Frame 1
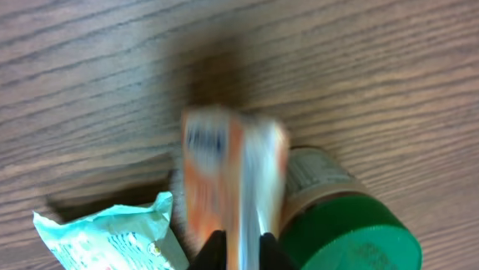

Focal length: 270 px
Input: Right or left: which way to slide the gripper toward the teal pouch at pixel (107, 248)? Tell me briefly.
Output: Left, I think.
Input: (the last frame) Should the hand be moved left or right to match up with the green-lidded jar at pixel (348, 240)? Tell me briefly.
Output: Confirmed: right.
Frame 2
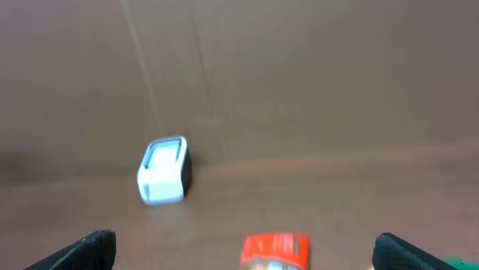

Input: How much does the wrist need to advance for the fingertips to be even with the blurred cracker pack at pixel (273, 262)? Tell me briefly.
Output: 14.4 cm or so.
